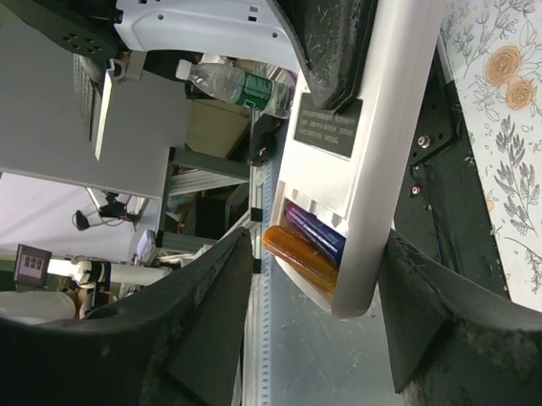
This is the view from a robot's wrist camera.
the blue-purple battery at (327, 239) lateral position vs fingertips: Right 0.5 centimetres
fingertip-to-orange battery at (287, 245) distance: 1.1 centimetres
